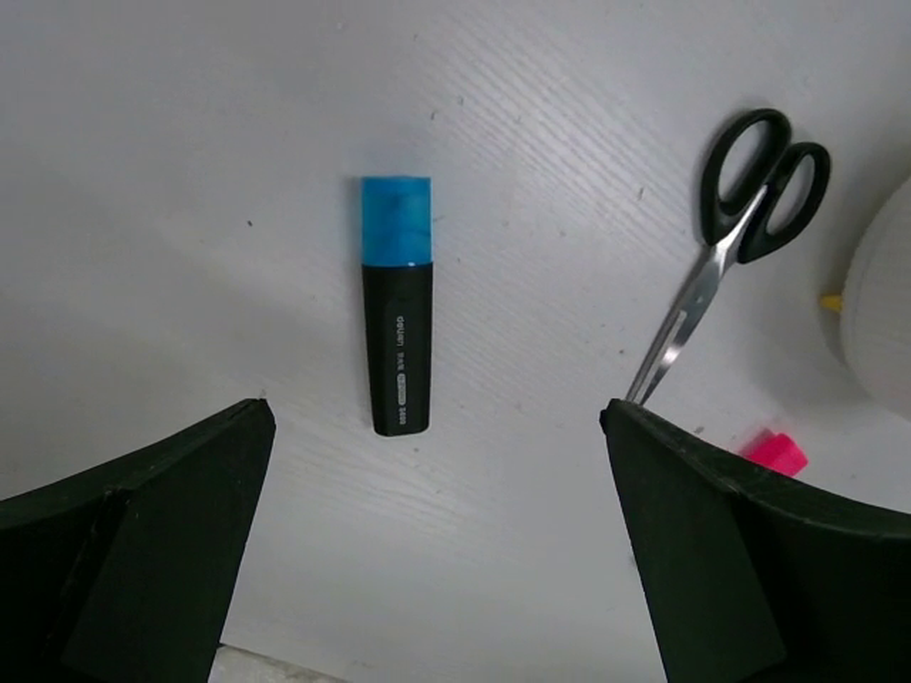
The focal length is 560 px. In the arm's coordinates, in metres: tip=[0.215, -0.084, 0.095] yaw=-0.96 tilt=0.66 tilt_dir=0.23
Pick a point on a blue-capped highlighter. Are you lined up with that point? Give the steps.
Blue-capped highlighter: at (396, 269)
Going straight down, the gripper lands at: (391, 340)
Gap right in the image ≈ 0.003 m
Gap up in the image ≈ 0.029 m
Image right, in the arm's axes = (cos(yaw), sin(yaw)) = (cos(-0.96), sin(-0.96)) = (0.574, -0.819)
Image up, in the arm's axes = (-sin(yaw), cos(yaw)) = (0.819, 0.574)
Move = gap right × image right + gap up × image up = 0.003 × (0.574, -0.819) + 0.029 × (0.819, 0.574) = (0.025, 0.014) m
Goal = tip + move = (0.215, -0.084) + (0.025, 0.014) = (0.240, -0.070) m
Distance to move = √(0.025² + 0.014²) = 0.029 m
Lined up (within 0.02 m)? 0.029 ≥ 0.02, so no
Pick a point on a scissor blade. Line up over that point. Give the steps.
Scissor blade: at (701, 288)
Going straight down, the gripper lands at: (391, 340)
Gap right in the image ≈ 0.149 m
Gap up in the image ≈ 0.010 m
Image right, in the arm's axes = (cos(yaw), sin(yaw)) = (cos(-0.96), sin(-0.96)) = (0.574, -0.819)
Image up, in the arm's axes = (-sin(yaw), cos(yaw)) = (0.819, 0.574)
Move = gap right × image right + gap up × image up = 0.149 × (0.574, -0.819) + 0.010 × (0.819, 0.574) = (0.094, -0.116) m
Goal = tip + move = (0.215, -0.084) + (0.094, -0.116) = (0.309, -0.200) m
Distance to move = √(0.094² + (-0.116)²) = 0.149 m
Lined up to begin with (within 0.02 m)? 0.149 ≥ 0.02, so no
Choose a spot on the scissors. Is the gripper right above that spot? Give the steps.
Scissors: at (735, 219)
Going straight down, the gripper lands at: (391, 340)
Gap right in the image ≈ 0.159 m
Gap up in the image ≈ 0.042 m
Image right, in the arm's axes = (cos(yaw), sin(yaw)) = (cos(-0.96), sin(-0.96)) = (0.574, -0.819)
Image up, in the arm's axes = (-sin(yaw), cos(yaw)) = (0.819, 0.574)
Move = gap right × image right + gap up × image up = 0.159 × (0.574, -0.819) + 0.042 × (0.819, 0.574) = (0.126, -0.106) m
Goal = tip + move = (0.215, -0.084) + (0.126, -0.106) = (0.341, -0.190) m
Distance to move = √(0.126² + (-0.106)²) = 0.165 m
Lined up (within 0.02 m)? 0.165 ≥ 0.02, so no
